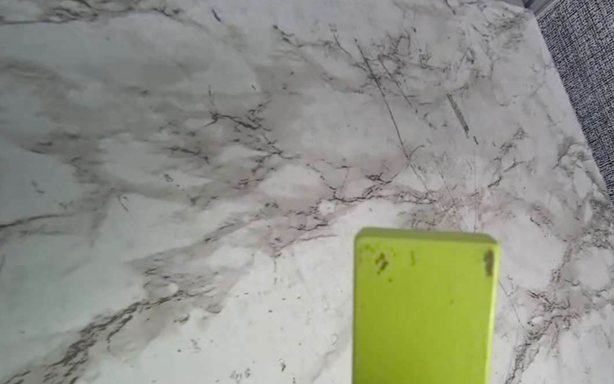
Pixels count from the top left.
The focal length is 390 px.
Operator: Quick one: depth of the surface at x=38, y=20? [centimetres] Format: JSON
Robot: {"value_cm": 25.1}
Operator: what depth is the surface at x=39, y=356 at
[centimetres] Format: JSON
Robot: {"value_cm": 19.1}
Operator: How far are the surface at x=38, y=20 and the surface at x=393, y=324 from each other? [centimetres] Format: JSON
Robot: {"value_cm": 24.9}
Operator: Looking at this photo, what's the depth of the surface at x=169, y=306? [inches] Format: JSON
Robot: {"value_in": 8.5}
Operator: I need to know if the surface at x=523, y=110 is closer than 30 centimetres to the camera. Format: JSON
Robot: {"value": false}
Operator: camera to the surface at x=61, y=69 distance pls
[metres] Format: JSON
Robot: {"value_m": 0.244}
